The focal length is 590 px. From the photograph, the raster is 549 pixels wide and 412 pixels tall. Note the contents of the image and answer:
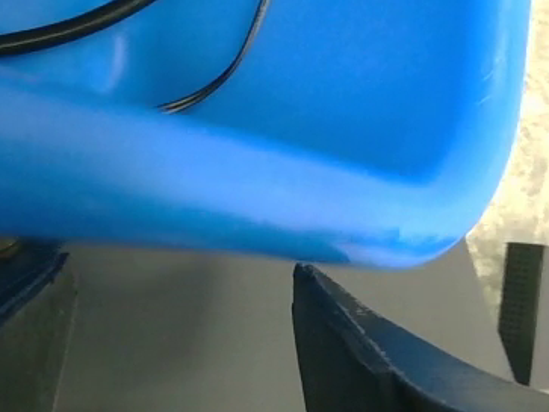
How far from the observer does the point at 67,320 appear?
143 millimetres

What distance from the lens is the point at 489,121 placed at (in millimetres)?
134

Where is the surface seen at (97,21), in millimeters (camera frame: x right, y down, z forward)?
(-52, -55, 170)

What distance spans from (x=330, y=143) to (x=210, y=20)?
2.34 inches

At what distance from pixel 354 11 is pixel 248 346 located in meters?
0.110

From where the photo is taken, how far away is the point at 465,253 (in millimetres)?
304

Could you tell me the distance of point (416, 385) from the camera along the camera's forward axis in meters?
0.078

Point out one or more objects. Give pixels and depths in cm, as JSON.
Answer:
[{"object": "bin", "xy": [176, 162], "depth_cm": 8.4}]

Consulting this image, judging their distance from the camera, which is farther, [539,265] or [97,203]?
[539,265]

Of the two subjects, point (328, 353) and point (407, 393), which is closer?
point (407, 393)

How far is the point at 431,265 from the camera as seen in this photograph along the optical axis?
28.2 centimetres

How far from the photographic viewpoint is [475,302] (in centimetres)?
31.4

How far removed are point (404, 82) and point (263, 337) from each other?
0.102 metres

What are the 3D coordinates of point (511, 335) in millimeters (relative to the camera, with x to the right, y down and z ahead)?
(162, 89, 427)

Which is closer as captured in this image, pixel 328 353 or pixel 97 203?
pixel 97 203

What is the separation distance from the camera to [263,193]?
0.096 metres

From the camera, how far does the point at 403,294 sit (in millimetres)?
265

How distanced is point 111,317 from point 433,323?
175 millimetres
